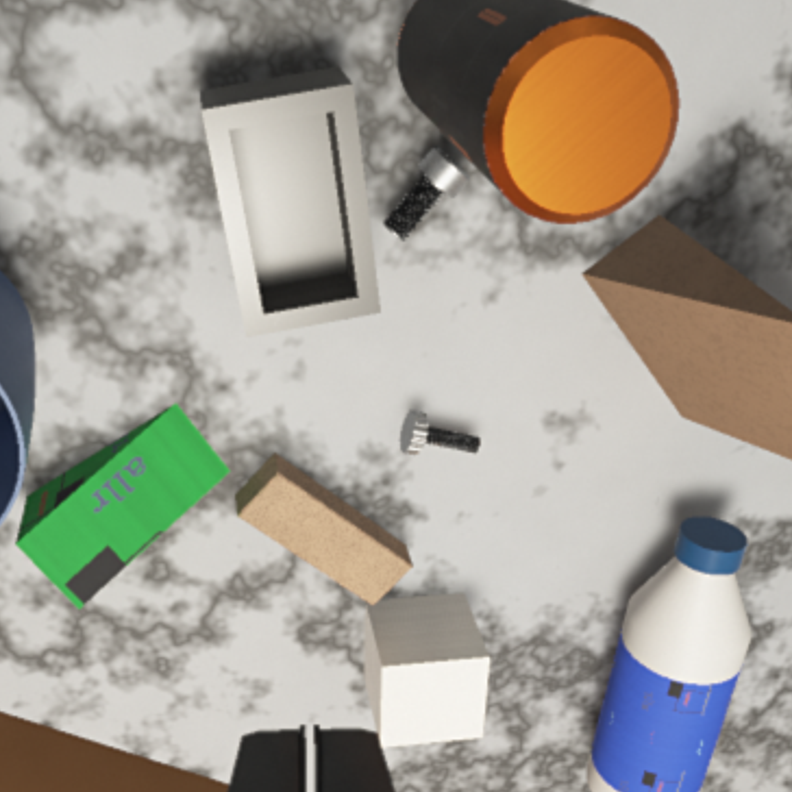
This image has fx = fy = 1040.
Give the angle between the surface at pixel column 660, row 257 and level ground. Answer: around 90 deg
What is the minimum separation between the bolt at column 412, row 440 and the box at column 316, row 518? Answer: around 3.8 centimetres
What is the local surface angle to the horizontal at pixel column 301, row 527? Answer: around 0 deg
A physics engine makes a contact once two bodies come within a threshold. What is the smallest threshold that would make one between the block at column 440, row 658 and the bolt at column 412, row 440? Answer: around 8.5 centimetres
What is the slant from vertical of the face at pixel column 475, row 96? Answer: around 0 deg
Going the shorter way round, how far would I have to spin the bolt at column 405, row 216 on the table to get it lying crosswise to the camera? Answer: around 48 deg
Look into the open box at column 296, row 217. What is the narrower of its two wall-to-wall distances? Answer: around 3.6 centimetres
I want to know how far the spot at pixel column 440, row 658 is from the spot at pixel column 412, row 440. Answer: around 10.2 centimetres
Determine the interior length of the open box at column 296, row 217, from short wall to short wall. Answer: around 6.8 centimetres
